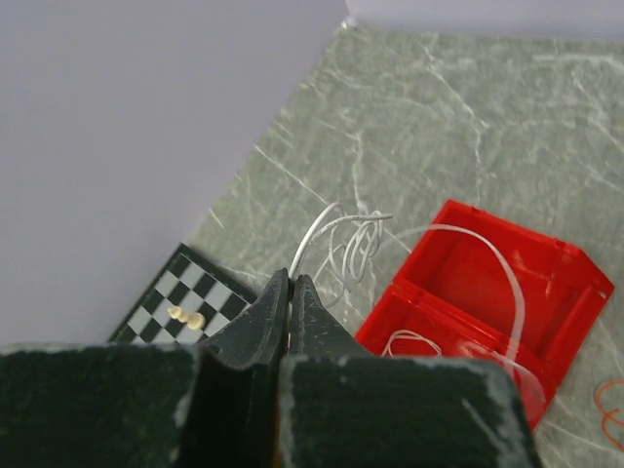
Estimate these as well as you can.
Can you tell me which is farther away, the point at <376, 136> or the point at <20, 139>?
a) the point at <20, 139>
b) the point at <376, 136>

b

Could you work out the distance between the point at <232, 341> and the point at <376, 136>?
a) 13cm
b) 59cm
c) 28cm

b

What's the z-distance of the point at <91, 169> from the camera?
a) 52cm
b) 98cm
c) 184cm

a

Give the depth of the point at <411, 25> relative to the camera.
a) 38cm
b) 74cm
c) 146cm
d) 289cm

b

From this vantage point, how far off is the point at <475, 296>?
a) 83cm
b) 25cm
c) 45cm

c

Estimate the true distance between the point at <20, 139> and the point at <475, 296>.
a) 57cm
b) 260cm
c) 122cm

a

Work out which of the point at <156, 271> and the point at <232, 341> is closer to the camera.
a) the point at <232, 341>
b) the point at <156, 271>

a

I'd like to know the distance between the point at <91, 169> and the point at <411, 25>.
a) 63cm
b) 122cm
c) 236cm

a

